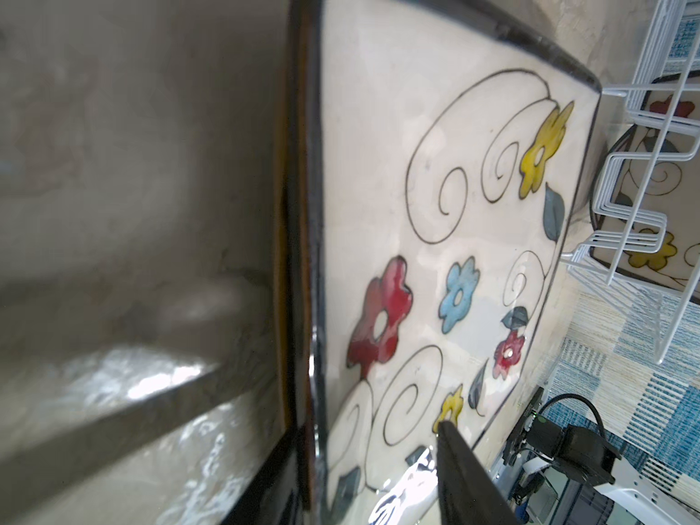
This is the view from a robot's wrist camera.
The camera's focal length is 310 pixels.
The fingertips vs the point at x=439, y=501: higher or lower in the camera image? In the camera image, the fingertips appear higher than the point at x=439, y=501.
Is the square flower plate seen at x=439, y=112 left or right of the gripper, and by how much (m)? 0.017 meters to the right, approximately.
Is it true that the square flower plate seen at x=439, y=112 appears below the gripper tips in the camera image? No.
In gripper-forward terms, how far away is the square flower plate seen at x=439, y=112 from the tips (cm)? Looks like 2.5 centimeters.
